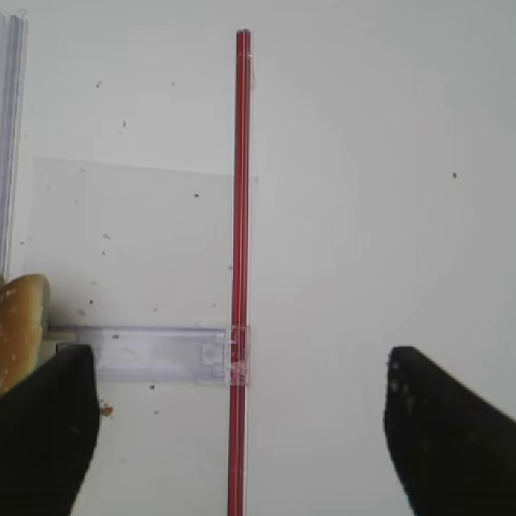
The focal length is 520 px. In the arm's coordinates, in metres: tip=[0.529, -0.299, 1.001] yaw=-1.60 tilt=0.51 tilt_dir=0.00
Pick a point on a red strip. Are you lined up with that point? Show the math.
Red strip: pixel (243, 94)
Going straight down, the gripper lands at: (245, 338)
Gap right in the image ≈ -0.001 m
Gap up in the image ≈ 0.173 m
Image right, in the arm's axes = (cos(yaw), sin(yaw)) = (cos(-1.60), sin(-1.60)) = (-0.029, -1.000)
Image up, in the arm's axes = (-sin(yaw), cos(yaw)) = (1.000, -0.029)
Move = gap right * image right + gap up * image up = -0.001 * (-0.029, -1.000) + 0.173 * (1.000, -0.029) = (0.173, -0.004) m
Target = tip + move = (0.529, -0.299) + (0.173, -0.004) = (0.702, -0.303) m
Distance to move = sqrt(0.173^2 + (-0.004)^2) = 0.173 m
Lined up (within 0.02 m)? 0.173 >= 0.02, so no
